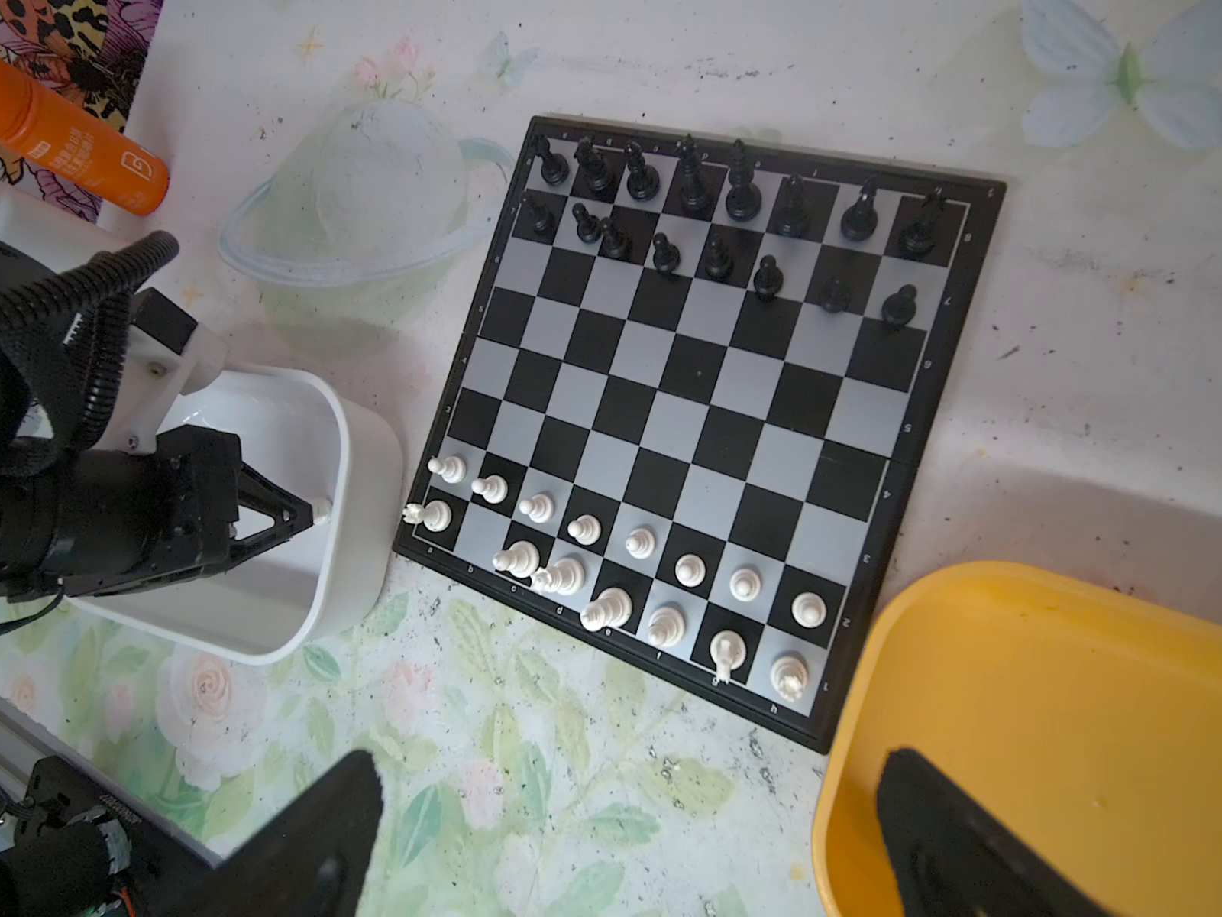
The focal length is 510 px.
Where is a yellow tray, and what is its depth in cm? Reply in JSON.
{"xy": [1160, 746], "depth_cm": 23.1}
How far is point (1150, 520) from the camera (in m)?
0.244
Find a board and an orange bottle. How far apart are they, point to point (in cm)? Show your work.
Board: pixel (717, 415), depth ≈ 28.8 cm
Orange bottle: pixel (91, 160), depth ≈ 41.4 cm
Offset in the image plane ≈ 52.4 cm
Depth offset = 41.4 - 28.8 = 12.6 cm
Total distance = √(offset in the image plane² + depth offset²) = √(52.4² + 12.6²) = 53.9 cm
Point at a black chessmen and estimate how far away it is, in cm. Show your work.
Pixel: (743, 199)
Edges: (743, 143), (743, 221)
Apparent span = 221 - 143 = 78 px
Physical span ≈ 4.2 cm
Depth = focal length · physical span / apparent span = 510 · 4.2 / 78 = 27.5 cm
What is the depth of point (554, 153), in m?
0.334
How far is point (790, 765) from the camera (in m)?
0.276
